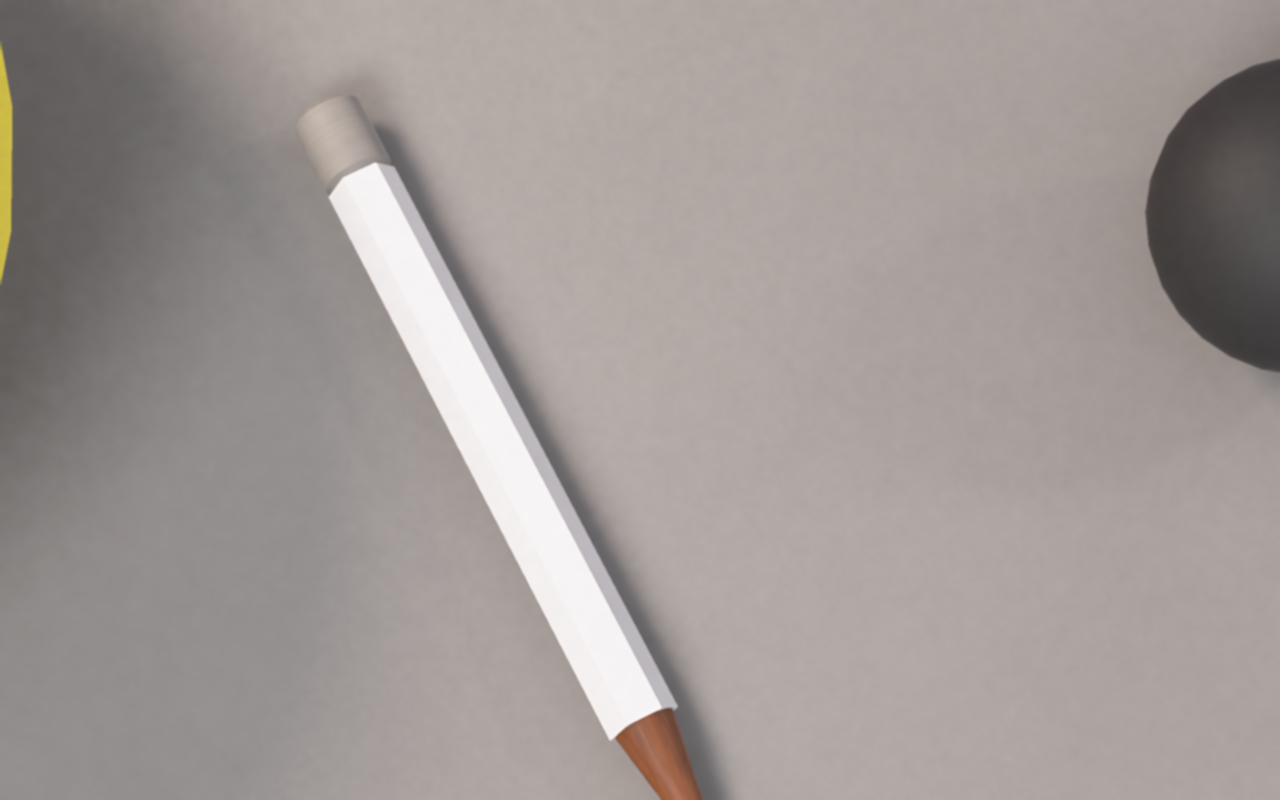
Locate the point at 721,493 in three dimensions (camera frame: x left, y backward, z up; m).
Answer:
(-0.011, -0.489, -0.013)

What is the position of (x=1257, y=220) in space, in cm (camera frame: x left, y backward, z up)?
(-8.0, -46.0, 2.3)

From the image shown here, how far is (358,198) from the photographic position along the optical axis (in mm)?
492

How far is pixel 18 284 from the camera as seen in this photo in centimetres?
49.8

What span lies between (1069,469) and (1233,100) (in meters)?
0.06

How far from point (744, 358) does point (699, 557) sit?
0.096 feet

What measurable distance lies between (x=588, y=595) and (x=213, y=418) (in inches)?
2.35

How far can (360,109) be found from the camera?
1.633 feet

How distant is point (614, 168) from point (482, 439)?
1.87 inches

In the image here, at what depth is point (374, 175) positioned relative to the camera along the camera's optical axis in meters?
0.49

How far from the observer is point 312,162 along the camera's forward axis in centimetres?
49.7

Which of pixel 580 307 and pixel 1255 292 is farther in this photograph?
pixel 580 307

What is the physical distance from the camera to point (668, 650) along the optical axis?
1.581ft

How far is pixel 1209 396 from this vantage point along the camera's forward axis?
494mm

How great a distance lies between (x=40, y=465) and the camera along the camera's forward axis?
0.49 m

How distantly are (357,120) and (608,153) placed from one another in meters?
0.04

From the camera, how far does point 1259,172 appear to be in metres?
0.46

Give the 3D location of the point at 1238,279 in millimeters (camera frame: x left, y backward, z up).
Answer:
(-78, -464, 16)

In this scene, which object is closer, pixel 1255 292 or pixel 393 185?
pixel 1255 292
